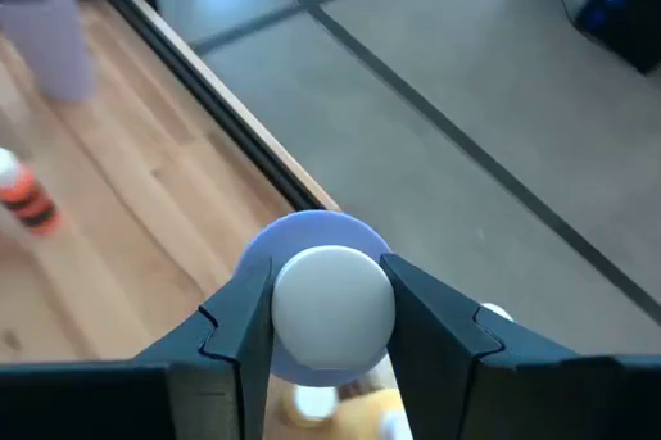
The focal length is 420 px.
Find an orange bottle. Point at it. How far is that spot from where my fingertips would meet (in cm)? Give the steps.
Where the fingertips would meet: at (336, 276), depth ≈ 10.9 cm
Orange bottle: at (8, 176), depth ≈ 32.1 cm
Ahead = object depth - fingertip depth = 32.1 - 10.9 = 21.2 cm
Right of the fingertips ≈ -23.4 cm
Down from the fingertips ≈ -4.1 cm
Straight-line distance = sqrt(ahead^2 + right^2 + down^2) = sqrt(21.2^2 + (-23.4)^2 + (-4.1)^2) = 31.8 cm
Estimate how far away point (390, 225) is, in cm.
142.0
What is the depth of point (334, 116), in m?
1.62
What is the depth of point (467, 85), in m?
1.80
